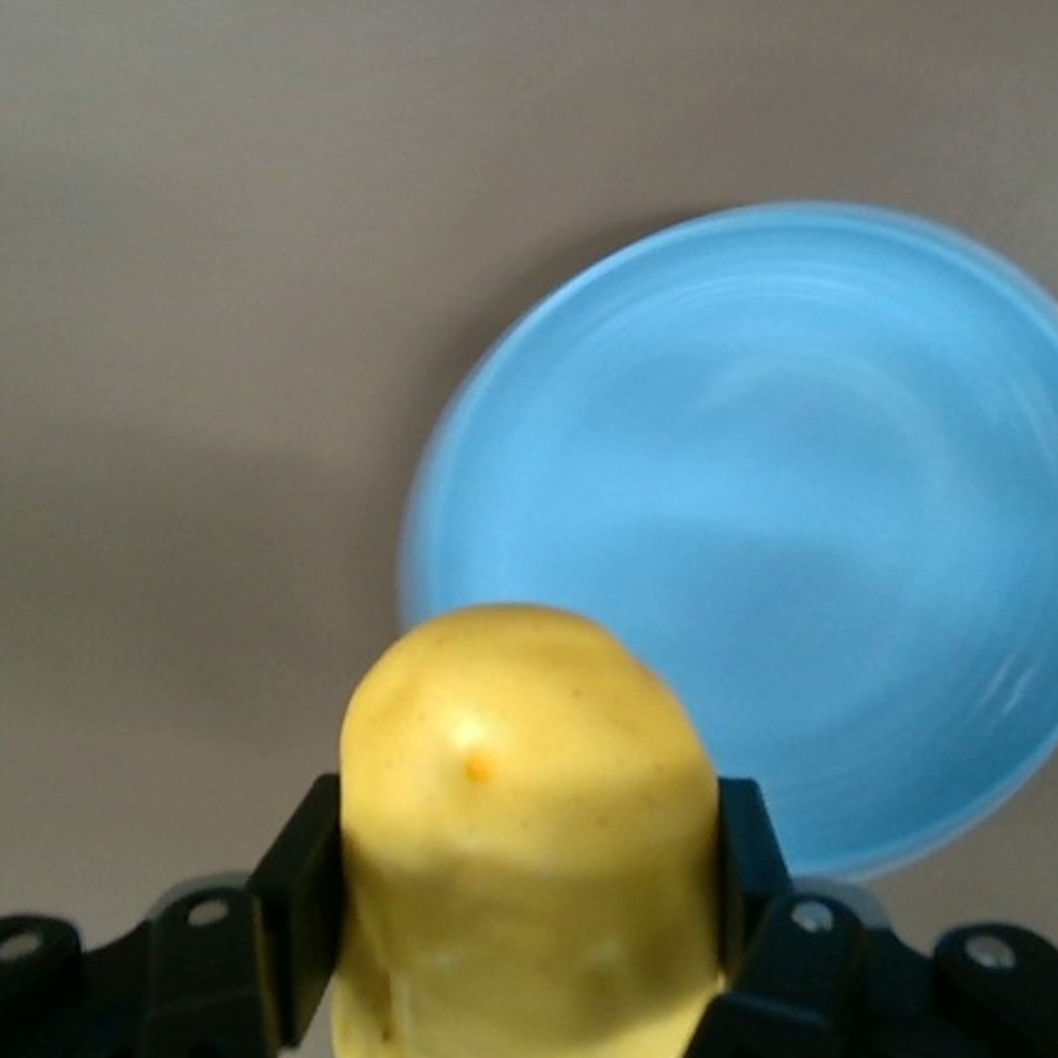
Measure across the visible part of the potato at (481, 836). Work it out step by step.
Real size ≈ 5.3 cm
Edges: (344, 836), (713, 836)
Size in the image = 713 - 344 = 369 px
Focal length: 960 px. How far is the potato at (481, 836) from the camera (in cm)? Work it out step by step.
Depth = focal length × real size / size in the image = 960 × 5.3 / 369 = 13.8 cm
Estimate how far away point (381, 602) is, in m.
0.291
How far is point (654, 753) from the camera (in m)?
0.139
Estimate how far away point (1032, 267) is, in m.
0.273
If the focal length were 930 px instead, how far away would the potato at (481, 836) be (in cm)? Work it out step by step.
Depth = focal length × real size / size in the image = 930 × 5.3 / 369 = 13.4 cm
